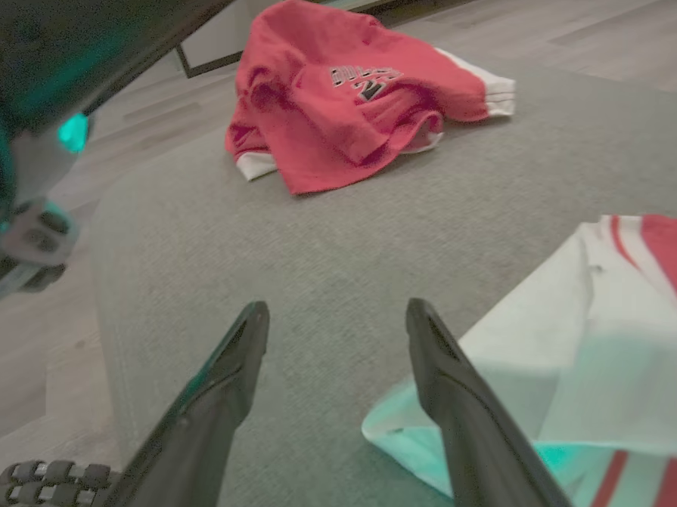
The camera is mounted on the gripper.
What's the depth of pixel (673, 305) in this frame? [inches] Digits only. 5
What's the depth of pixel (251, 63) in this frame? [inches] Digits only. 11
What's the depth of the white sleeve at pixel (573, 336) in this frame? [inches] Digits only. 6
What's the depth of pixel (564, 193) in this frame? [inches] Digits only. 9
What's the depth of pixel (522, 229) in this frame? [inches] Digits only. 8
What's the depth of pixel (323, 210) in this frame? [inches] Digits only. 10
